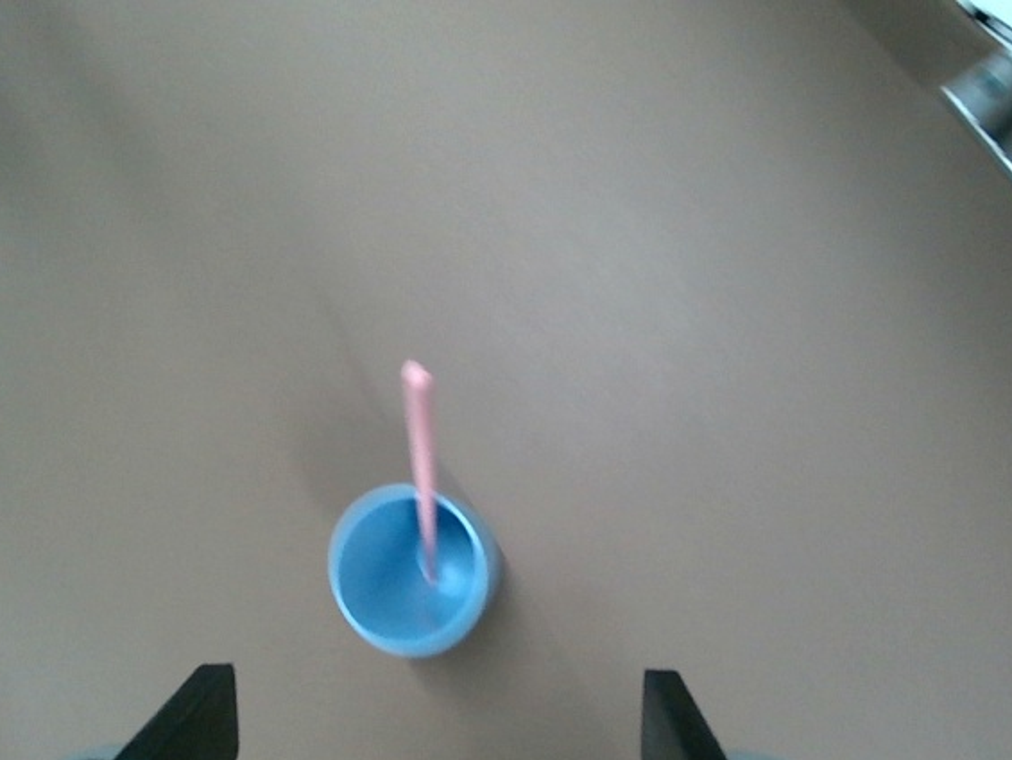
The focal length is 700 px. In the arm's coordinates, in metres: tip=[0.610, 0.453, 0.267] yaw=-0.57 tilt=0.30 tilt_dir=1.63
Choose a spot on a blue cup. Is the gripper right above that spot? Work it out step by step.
Blue cup: pixel (409, 617)
Spot straight below the gripper: (548, 582)
Offset right in the image ≈ -0.074 m
Offset up in the image ≈ -0.016 m
Image right, in the arm's axes = (cos(yaw), sin(yaw)) = (cos(-0.57), sin(-0.57)) = (0.842, -0.540)
Image up, in the arm's axes = (-sin(yaw), cos(yaw)) = (0.540, 0.842)
Move = offset right × image right + offset up × image up = -0.074 × (0.842, -0.540) + (-0.016) × (0.540, 0.842) = (-0.071, 0.026) m
Goal = tip + move = (0.610, 0.453) + (-0.071, 0.026) = (0.539, 0.479) m
Length of the move = √((-0.071)² + 0.026²) = 0.076 m
Lined up (within 0.02 m)? 0.076 ≥ 0.02, so no
